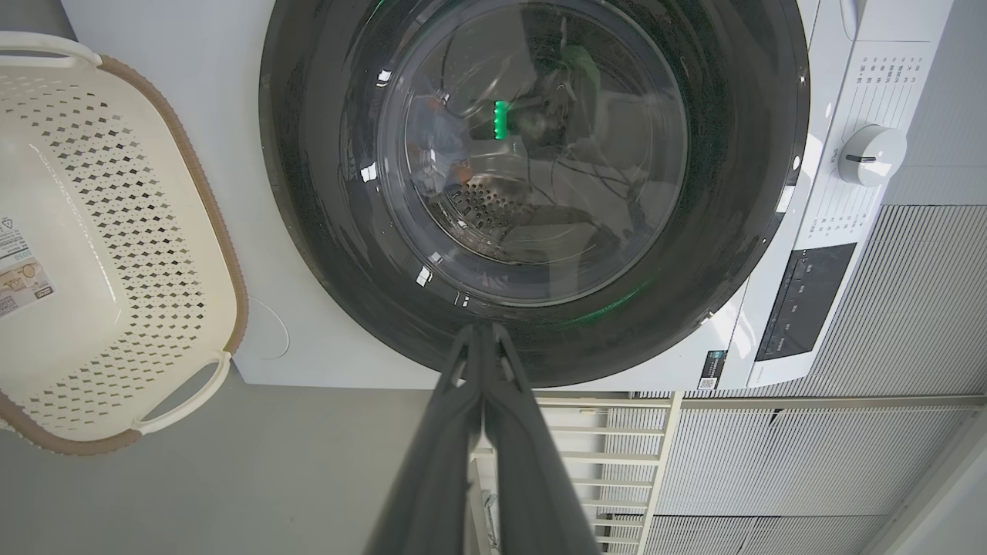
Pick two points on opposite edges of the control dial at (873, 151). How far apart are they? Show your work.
Physical size ≈ 5.1 cm
Edge pixels: (865, 185), (879, 126)
Size in the image = √((879 − 865)² + (185 − 126)²) = 61 px
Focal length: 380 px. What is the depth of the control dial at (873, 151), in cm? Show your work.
Depth = focal length × physical size ÷ size in the image = 380 × 5.1 ÷ 61 = 31.8 cm
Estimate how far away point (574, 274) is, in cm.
40.9
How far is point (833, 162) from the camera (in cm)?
32.3
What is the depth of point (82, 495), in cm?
34.6
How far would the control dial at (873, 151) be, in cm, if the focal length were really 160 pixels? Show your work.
Depth = focal length × physical size ÷ size in the image = 160 × 5.1 ÷ 61 = 13.4 cm
